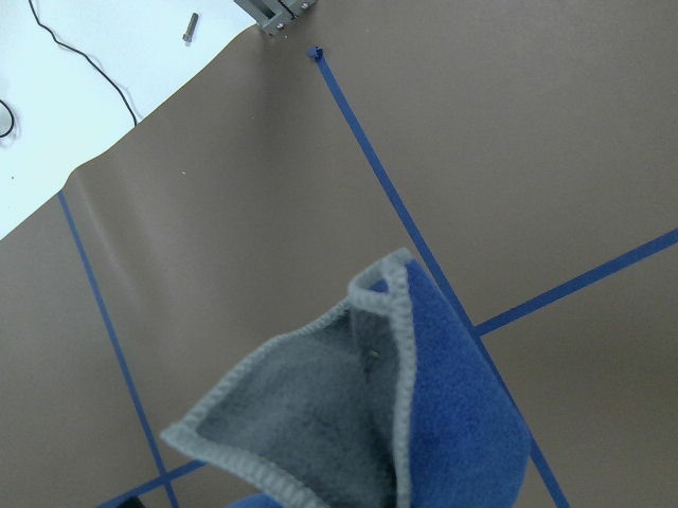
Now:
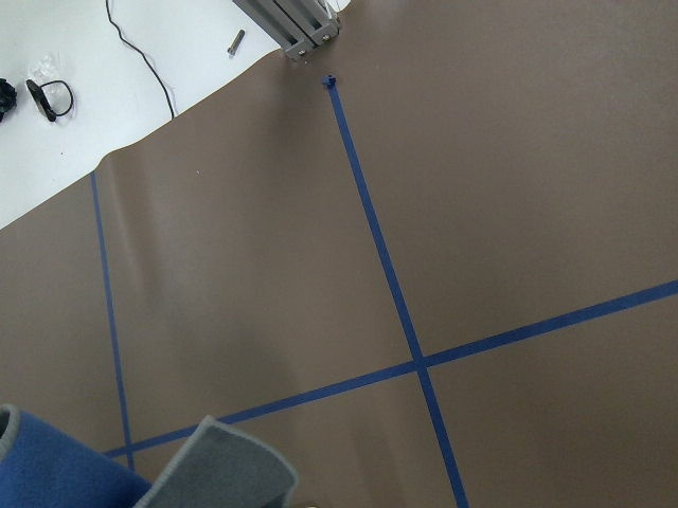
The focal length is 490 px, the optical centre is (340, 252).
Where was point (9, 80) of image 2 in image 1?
out of view
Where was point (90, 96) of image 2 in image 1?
[32, 111]
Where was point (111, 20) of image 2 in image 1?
[40, 23]
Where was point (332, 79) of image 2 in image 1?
[319, 51]
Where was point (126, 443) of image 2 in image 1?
[161, 473]
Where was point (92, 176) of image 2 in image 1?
[61, 196]
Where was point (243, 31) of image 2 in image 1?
[196, 14]
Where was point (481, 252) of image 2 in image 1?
[516, 208]
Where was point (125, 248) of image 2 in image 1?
[116, 268]
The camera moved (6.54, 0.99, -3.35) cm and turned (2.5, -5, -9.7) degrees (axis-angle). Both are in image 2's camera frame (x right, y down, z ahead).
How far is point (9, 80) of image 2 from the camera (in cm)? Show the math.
Match in image 1: out of view, so can't triangulate
Depth by eye ≈ 107.7 cm
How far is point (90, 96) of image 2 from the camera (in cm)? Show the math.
Match in image 1: (32, 111)
Lens distortion: small
Without the rotation = (32, 111) rotated by (-2.5, 5, 9.7) degrees = (116, 96)
Disparity in x = 116 - 90 = 26 px
Pixels from centre = 116 - 340 = -224 px
Depth = (focal length · move right - pixels from centre · move ahead) / disparity = (490 · 6.54 - (-224) · (-3.35)) / 26 = (3204.6 - 750.4) / 26 = 2454.2 / 26 = 94.4 cm
